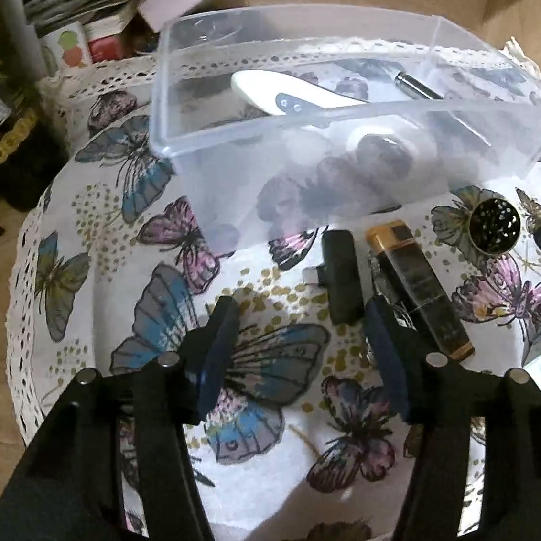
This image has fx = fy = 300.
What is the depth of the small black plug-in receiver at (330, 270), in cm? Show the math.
True size ≈ 4.4 cm
Edge pixels: (324, 232), (339, 324)
Size in pixels = √((339 - 324)² + (324 - 232)²) = 93 px
Depth = focal length · true size / size in pixels = 300 · 4.4 / 93 = 14.2 cm
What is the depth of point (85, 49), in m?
0.147
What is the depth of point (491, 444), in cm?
4.7
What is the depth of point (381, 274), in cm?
13.6
